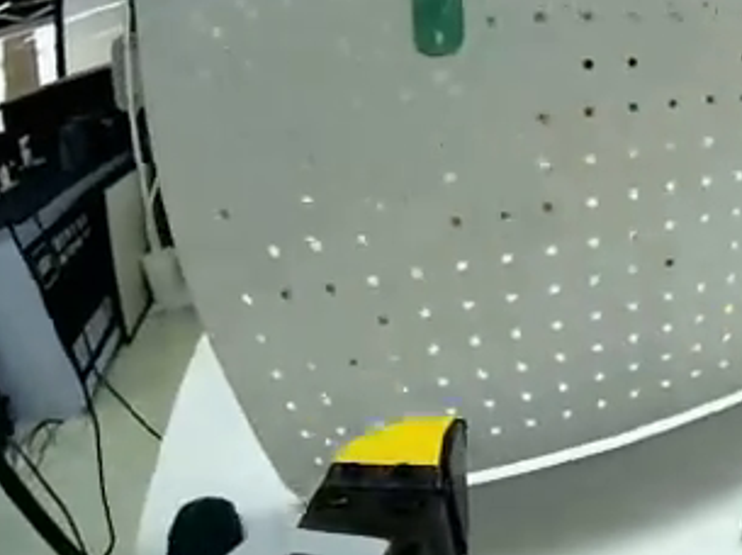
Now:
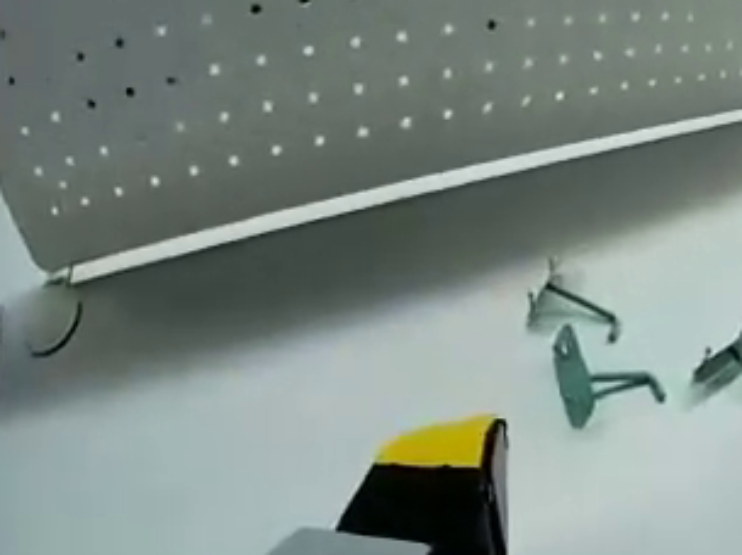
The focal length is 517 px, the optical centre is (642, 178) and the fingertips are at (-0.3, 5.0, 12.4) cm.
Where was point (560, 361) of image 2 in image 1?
out of view
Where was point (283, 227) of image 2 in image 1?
[504, 476]
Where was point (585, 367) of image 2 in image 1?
out of view
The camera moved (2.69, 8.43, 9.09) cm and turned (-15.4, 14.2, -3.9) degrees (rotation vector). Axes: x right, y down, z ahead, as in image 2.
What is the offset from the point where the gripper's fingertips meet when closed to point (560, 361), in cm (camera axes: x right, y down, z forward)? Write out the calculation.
Match in image 1: out of view, so can't triangulate
Estimated depth: about 20.6 cm
Right of the camera: about -3.4 cm
Down from the camera: about 7.7 cm
From the fingertips = (right, down, depth) - fingertips = (-3.4, 7.7, 20.6) - (-0.3, 5.0, 12.4) = (-3.1, 2.7, 8.2) cm
Is that point where the fingertips would close? no
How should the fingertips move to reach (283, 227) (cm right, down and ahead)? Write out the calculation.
Match in image 1: (504, 476)
Lens distortion: too large to triangulate
Estimated depth: about 24.5 cm
Right of the camera: about -20.7 cm
Down from the camera: about 2.9 cm
From the fingertips = (right, down, depth) - fingertips = (-20.7, 2.9, 24.5) - (-0.3, 5.0, 12.4) = (-20.4, -2.1, 12.1) cm
Is that point where the fingertips would close? no
